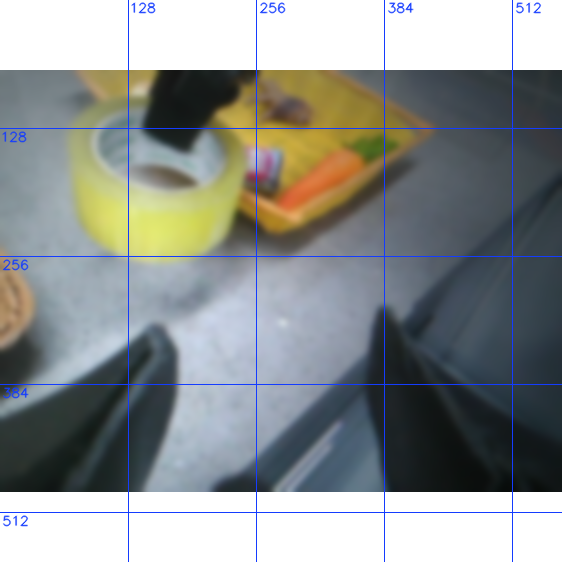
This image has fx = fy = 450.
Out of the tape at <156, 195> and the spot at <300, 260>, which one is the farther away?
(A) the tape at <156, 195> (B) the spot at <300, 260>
B
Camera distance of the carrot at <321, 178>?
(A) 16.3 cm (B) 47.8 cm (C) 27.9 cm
B
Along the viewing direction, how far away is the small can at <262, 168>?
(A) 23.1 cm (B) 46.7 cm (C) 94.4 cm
B
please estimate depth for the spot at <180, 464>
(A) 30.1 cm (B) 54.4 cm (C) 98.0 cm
A
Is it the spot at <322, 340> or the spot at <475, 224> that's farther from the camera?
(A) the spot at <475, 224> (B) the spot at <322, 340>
A
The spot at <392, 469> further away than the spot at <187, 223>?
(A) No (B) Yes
A
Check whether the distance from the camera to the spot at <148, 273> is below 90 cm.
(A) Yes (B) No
A
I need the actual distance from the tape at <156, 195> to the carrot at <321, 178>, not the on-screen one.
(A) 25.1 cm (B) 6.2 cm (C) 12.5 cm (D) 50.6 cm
A
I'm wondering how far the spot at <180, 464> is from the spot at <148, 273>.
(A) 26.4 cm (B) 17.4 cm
B
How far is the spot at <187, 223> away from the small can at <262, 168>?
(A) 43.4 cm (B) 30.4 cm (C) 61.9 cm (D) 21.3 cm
D
